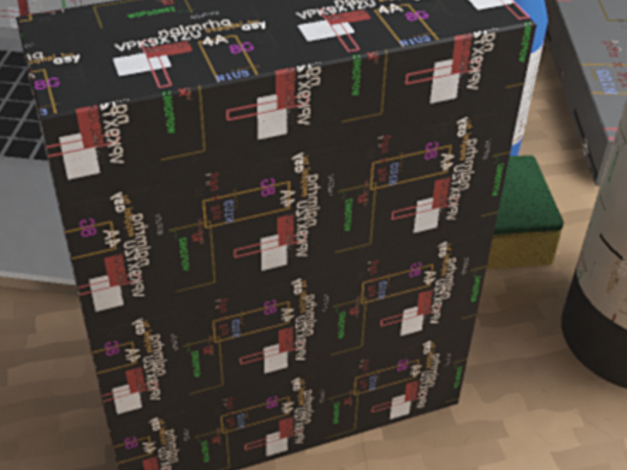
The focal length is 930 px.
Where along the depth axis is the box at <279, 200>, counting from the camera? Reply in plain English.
Depth: 31.9 cm.
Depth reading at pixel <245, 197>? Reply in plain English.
Close to 31.2 cm.
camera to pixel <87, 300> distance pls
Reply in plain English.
Approximately 31.9 cm.
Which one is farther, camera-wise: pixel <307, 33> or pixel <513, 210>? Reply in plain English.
I think pixel <513, 210>.
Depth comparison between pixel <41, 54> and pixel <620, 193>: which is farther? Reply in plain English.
My answer is pixel <620, 193>.
